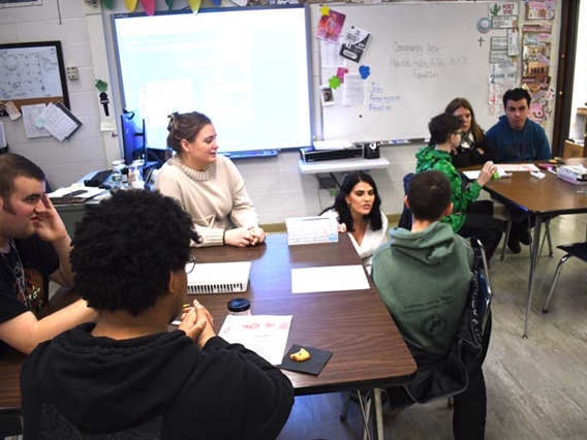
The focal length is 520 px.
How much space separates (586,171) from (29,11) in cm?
421

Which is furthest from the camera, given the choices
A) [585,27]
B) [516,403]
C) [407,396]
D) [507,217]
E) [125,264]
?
[585,27]

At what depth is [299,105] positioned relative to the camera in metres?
4.43

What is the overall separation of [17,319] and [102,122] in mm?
3322

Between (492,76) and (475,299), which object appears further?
(492,76)

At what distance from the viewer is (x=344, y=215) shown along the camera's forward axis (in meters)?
2.55

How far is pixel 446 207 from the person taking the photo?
1.97 meters

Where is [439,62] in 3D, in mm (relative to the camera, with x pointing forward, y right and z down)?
(4364, 1245, -1342)

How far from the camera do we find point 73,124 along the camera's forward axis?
14.4 feet

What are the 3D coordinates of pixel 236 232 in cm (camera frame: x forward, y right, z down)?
(227, -25, 6)

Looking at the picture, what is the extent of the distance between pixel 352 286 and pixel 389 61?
10.1ft

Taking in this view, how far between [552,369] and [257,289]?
1612 millimetres

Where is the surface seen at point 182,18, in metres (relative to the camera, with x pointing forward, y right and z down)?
(4.13, -0.89, -1.61)

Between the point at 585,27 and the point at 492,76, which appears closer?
the point at 492,76

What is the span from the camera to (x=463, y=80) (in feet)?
14.5

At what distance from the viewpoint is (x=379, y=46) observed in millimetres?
4290

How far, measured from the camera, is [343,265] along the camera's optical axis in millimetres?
1919

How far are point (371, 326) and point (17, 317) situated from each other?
37.6 inches

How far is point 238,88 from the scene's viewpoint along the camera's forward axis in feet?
14.3

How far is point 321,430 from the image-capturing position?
2.14 metres

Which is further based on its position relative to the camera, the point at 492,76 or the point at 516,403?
the point at 492,76

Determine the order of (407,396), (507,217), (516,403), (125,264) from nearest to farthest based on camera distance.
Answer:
(125,264), (407,396), (516,403), (507,217)

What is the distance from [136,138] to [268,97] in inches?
47.3
